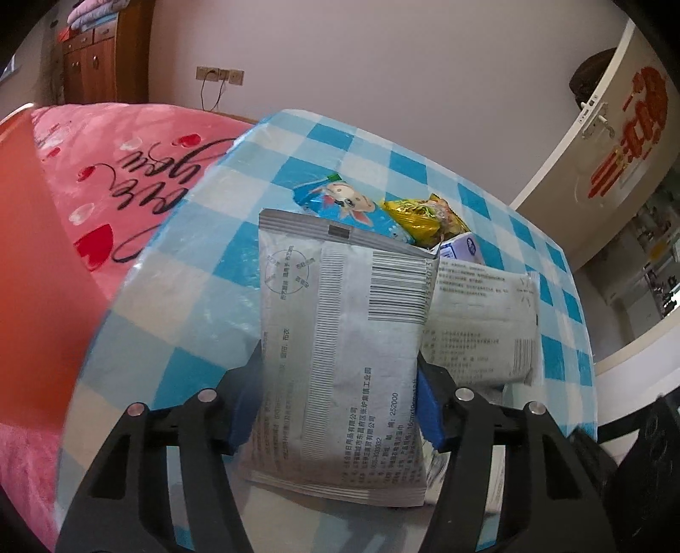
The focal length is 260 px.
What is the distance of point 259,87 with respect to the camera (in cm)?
111.8

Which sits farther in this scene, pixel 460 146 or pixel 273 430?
pixel 460 146

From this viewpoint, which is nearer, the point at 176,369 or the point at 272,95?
the point at 176,369

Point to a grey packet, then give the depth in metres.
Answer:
(340, 340), 0.095 metres

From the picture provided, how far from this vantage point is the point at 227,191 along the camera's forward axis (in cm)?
21.1

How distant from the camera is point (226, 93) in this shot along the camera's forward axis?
115.7 centimetres

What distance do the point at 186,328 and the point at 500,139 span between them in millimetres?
1497

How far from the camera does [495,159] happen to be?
112.2 centimetres

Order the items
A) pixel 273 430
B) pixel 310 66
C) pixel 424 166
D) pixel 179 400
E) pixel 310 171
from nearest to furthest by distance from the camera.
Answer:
1. pixel 273 430
2. pixel 179 400
3. pixel 310 171
4. pixel 424 166
5. pixel 310 66

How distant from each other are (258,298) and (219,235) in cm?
6.1

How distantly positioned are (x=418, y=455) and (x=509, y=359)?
4.21 inches

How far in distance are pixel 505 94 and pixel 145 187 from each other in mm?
1440

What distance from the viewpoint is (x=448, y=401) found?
0.072 m

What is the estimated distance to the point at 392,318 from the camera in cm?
9.6

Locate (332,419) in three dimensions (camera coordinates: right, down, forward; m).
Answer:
(-0.001, 0.053, 0.088)

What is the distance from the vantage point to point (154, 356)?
0.416 feet

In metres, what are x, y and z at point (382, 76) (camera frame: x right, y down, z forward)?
(0.222, -0.968, 0.964)

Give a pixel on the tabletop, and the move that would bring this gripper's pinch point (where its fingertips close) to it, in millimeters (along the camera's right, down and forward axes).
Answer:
[204,272], offset (-92, -39, 36)

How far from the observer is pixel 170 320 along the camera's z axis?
0.142 metres
